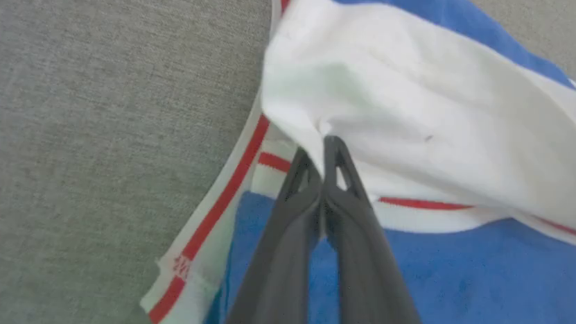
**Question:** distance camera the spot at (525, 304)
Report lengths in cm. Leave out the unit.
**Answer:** 16.5

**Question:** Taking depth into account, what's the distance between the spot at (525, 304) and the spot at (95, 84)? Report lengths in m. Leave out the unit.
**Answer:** 0.216

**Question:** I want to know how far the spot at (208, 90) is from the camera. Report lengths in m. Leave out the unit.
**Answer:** 0.135

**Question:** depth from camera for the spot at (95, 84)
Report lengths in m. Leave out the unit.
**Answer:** 0.124

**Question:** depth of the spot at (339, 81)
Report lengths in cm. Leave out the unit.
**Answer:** 10.2

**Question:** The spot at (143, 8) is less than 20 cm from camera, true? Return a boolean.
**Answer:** True

